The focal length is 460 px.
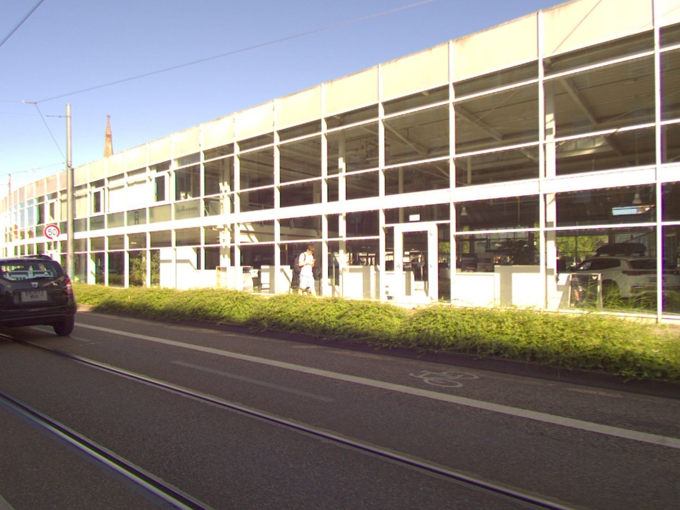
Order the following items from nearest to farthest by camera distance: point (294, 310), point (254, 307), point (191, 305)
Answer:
point (294, 310) → point (254, 307) → point (191, 305)

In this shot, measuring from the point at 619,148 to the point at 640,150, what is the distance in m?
2.28

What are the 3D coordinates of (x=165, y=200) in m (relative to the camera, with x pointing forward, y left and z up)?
(24.48, 9.61, 2.88)

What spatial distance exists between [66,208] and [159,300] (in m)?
19.9

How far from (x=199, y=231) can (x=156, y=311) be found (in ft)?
29.7

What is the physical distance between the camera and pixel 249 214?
56.0 ft

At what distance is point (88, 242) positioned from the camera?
2751 centimetres

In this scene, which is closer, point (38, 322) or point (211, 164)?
point (38, 322)

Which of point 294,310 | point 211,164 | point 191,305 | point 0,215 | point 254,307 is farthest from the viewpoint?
point 0,215

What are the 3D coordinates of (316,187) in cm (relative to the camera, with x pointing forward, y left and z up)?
(2491, 135, 355)

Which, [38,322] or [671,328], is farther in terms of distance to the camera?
[38,322]

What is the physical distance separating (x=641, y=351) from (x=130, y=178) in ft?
74.5

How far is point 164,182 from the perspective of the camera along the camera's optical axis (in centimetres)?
2460

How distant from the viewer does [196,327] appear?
1070 cm

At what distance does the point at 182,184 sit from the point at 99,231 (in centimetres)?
522

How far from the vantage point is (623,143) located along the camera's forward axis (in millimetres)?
21289

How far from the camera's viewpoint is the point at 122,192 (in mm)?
23245

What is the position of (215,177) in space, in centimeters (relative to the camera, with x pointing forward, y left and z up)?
(2202, 613, 366)

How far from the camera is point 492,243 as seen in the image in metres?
41.4

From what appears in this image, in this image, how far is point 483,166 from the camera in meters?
24.6

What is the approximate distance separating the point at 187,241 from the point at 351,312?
610 inches

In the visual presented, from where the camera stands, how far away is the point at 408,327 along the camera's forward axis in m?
7.85

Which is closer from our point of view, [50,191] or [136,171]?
[136,171]
